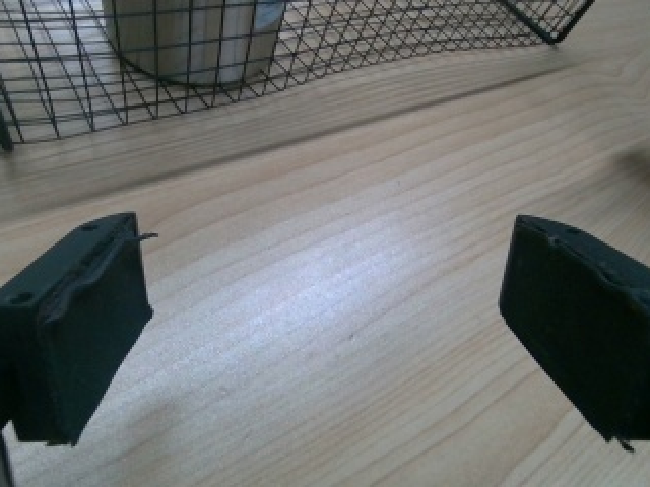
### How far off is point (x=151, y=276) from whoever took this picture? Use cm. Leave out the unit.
15.4

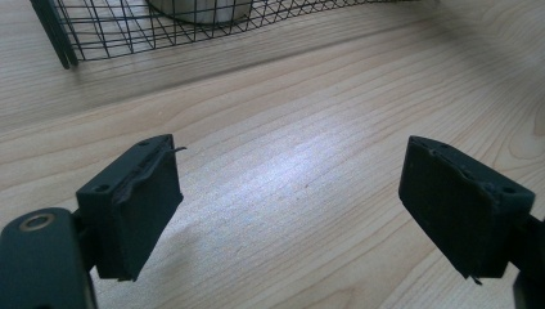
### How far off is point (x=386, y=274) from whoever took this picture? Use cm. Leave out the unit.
13.9

